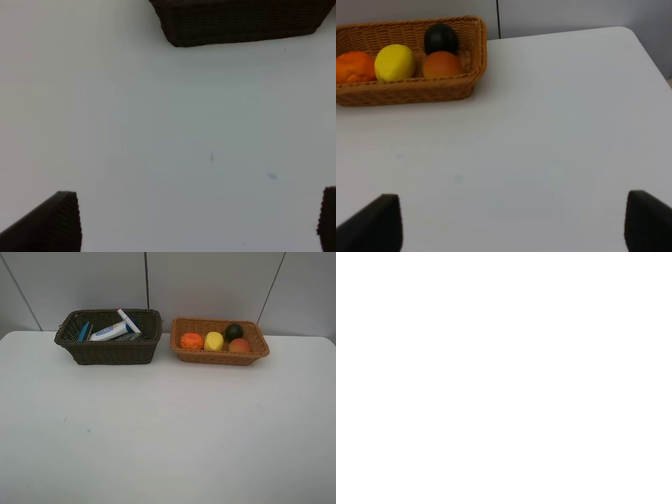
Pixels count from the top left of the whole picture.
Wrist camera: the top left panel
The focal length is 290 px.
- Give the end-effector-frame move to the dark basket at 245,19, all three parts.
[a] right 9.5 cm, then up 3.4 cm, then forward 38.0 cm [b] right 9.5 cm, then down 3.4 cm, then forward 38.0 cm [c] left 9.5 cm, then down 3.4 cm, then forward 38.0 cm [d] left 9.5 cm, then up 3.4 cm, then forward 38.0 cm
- [a]
